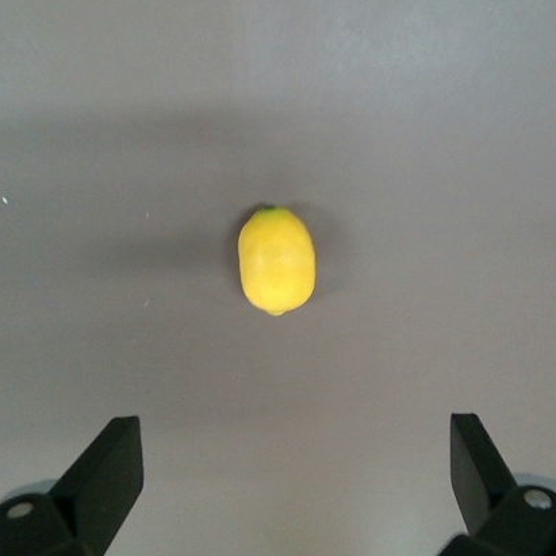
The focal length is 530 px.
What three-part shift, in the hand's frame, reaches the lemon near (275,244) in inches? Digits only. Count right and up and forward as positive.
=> (-1.2, 0.9, 9.5)
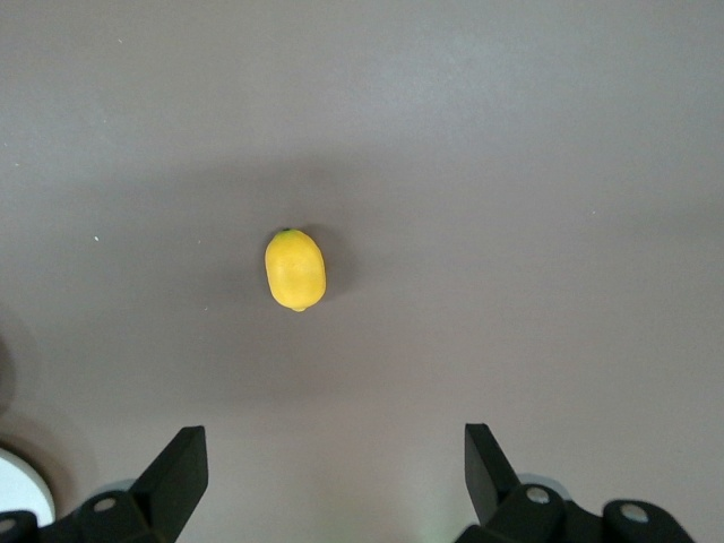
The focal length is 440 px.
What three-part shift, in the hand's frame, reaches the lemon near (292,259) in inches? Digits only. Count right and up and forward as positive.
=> (-2.4, 1.6, 11.3)
